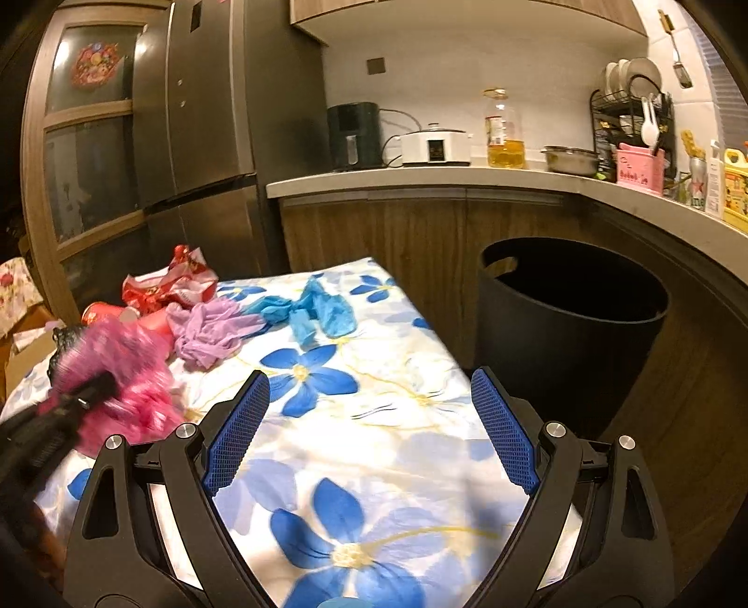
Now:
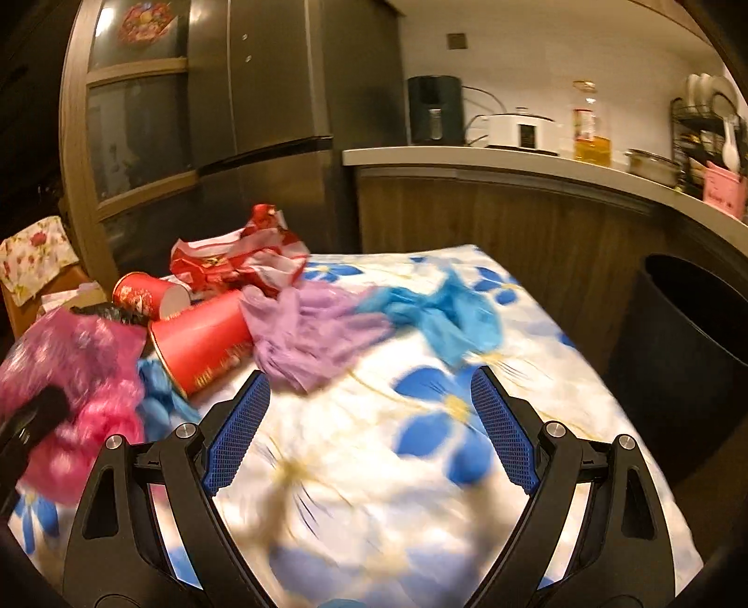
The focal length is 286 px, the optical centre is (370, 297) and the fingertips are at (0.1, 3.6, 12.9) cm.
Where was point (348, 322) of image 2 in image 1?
[232, 321]
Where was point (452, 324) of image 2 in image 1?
[311, 318]
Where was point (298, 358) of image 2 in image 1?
[200, 346]
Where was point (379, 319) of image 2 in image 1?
[255, 318]
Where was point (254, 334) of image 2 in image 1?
[175, 334]
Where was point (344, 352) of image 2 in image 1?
[230, 341]
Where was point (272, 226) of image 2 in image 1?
[185, 261]
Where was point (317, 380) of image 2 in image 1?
[213, 360]
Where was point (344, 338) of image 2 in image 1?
[230, 332]
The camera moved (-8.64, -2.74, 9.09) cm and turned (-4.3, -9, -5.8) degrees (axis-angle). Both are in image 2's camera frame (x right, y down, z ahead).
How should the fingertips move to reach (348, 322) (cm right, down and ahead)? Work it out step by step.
Same point in image 1: (232, 321)
Lens distortion: too large to triangulate
Estimated depth: about 21.1 cm
Right of the camera = (x - centre x) * depth / focal length = (348 - 370) * 21.1 / 286 = -1.6 cm
Down from the camera = (y - centre y) * depth / focal length = (322 - 297) * 21.1 / 286 = 1.8 cm
From the fingertips = (right, down, depth) - fingertips = (-1.6, 1.8, 21.1) - (0.1, 3.6, 12.9) = (-1.7, -1.8, 8.2) cm
Between the fingers? no
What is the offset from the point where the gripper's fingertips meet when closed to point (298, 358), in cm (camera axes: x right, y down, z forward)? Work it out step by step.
Same point in image 1: (200, 346)
Lens distortion: noticeable, but triangulation still works here
With the camera's turn undone = (200, 346) rotated by (4.3, 9, 5.8) degrees = (254, 308)
Parallax in y = 308 - 358 = -50 px
Pixels from centre = 308 - 297 = 11 px
Depth = (focal length * move down - pixels from centre * move ahead) / parallax = (286 * (-2.74) - 11 * 9.09) / (-50) = (-783.64 - 99.99) / (-50) = -883.63 / (-50) = 17.7 cm
Right of the camera: about -4.6 cm
Down from the camera: about 3.9 cm
From the fingertips = (right, down, depth) - fingertips = (-4.6, 3.9, 17.7) - (0.1, 3.6, 12.9) = (-4.7, 0.3, 4.8) cm
Between the fingers? no
